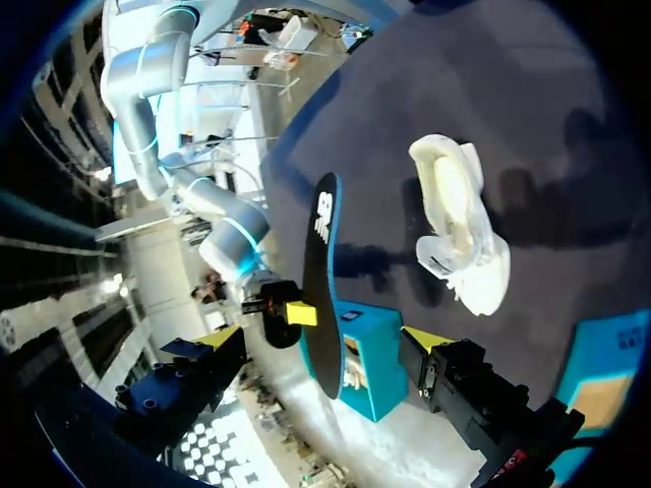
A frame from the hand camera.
From the look of it, the surface at (192, 105) is 8 ft from the camera.
From the look of it, the surface at (219, 131) is 11 ft from the camera.
From the look of it, the surface at (212, 139) is 10 ft from the camera.
From the look of it, the surface at (402, 119) is 1 ft from the camera.
From the look of it, the surface at (227, 420) is 17 ft from the camera.
From the look of it, the surface at (211, 281) is 13 ft from the camera.
